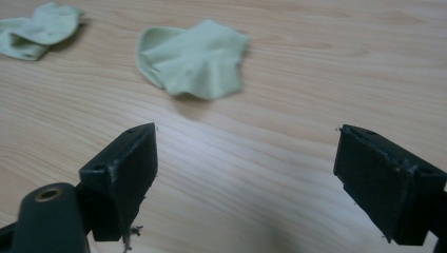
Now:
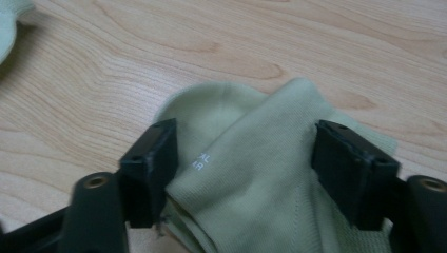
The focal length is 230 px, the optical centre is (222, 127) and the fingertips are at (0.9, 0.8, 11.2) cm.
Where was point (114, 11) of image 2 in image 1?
[123, 13]
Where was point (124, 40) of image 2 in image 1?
[128, 23]
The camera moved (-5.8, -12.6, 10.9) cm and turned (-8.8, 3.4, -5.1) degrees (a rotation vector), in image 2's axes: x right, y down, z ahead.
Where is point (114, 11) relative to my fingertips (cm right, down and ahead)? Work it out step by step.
Same point in image 1: (123, 13)
Lens distortion: small
Corrected for the turn = (123, 13) rotated by (8.8, -3.4, 5.1) degrees = (109, -50)
Parallax in y = -50 − 11 = -61 px
Pixels from centre = -50 − 127 = -177 px
Depth = (focal length × move down − pixels from centre × move ahead) / parallax = (230 × (-12.6) − (-177) × 10.9) / (-61) = (-2898 − (-1929.3)) / (-61) = -968.7 / (-61) = 15.9 cm
Right of the camera ≈ -7.6 cm
Down from the camera ≈ -8.1 cm
From the fingertips = (right, down, depth) − fingertips = (-7.6, -8.1, 15.9) − (0.9, 0.8, 11.2) = (-8.5, -8.9, 4.7) cm
Between the fingers? no
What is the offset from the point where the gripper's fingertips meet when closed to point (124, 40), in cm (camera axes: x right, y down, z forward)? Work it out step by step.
Same point in image 1: (128, 23)
Lens distortion: small
Corrected for the turn = (128, 23) rotated by (8.8, -3.4, 5.1) degrees = (115, -37)
Parallax in y = -37 − 40 = -77 px
Pixels from centre = -37 − 127 = -164 px
Depth = (focal length × move down − pixels from centre × move ahead) / parallax = (230 × (-12.6) − (-164) × 10.9) / (-77) = (-2898 − (-1787.6)) / (-77) = -1110.4 / (-77) = 14.4 cm
Right of the camera = (x − centre x) × depth / focal length = (124 − 222) × 14.4 / 230 = -6.1 cm
Down from the camera = (y − centre y) × depth / focal length = (40 − 127) × 14.4 / 230 = -5.4 cm
From the fingertips = (right, down, depth) − fingertips = (-6.1, -5.4, 14.4) − (0.9, 0.8, 11.2) = (-7.0, -6.2, 3.2) cm
Between the fingers? no
